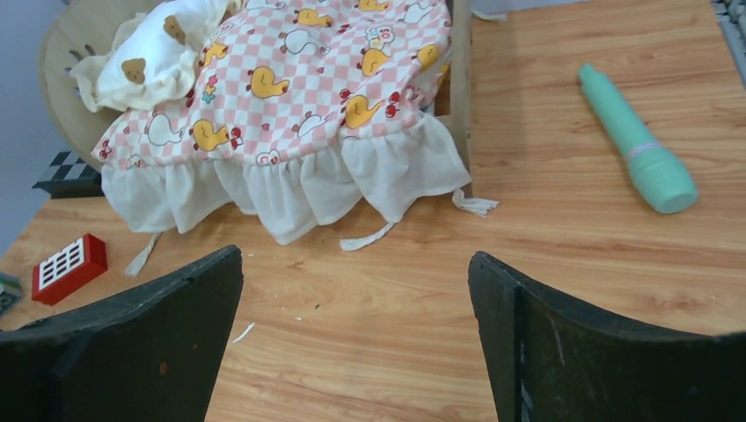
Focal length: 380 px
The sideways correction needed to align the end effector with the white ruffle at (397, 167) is 34 millimeters to the right.
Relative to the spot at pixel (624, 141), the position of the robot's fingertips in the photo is lower.
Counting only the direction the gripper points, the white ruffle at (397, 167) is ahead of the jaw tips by 196 millimeters.
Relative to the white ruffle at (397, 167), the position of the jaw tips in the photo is lower.
